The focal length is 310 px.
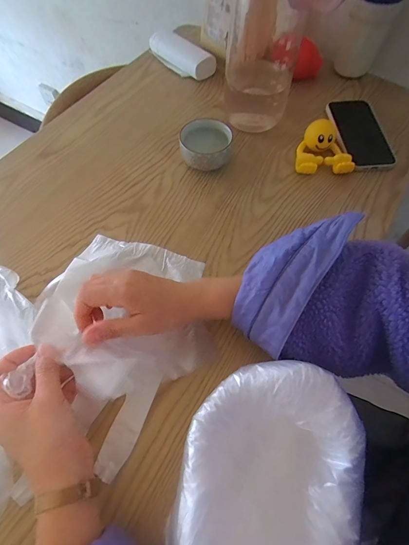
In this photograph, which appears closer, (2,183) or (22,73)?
(2,183)

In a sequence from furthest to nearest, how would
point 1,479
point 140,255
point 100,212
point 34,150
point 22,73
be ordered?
point 22,73 → point 34,150 → point 100,212 → point 140,255 → point 1,479

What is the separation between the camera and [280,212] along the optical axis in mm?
469

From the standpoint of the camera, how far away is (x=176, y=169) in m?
0.50

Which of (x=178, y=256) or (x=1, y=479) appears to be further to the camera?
(x=178, y=256)

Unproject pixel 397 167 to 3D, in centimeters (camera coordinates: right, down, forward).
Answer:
(31.1, -16.9, 49.8)

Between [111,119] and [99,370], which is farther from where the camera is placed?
[111,119]

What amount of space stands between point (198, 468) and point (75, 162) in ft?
1.57

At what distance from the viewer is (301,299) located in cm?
29.1

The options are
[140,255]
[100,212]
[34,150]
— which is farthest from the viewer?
[34,150]

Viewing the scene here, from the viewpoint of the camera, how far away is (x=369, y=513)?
14.38 inches

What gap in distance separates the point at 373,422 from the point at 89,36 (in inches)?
47.88

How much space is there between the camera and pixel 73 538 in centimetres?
22.7

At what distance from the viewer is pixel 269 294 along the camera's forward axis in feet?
0.99

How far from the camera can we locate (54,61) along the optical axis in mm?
1102

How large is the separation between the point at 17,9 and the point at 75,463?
4.507 ft

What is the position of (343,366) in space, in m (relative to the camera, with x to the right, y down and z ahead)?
(0.143, 0.096, 0.315)

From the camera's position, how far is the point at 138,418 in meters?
0.33

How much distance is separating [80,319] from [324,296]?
24.4cm

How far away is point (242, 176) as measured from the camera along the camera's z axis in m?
0.49

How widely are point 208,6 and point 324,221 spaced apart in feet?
1.67

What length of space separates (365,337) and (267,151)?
1.144ft

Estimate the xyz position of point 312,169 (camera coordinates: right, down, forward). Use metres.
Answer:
(0.169, -0.162, 0.482)
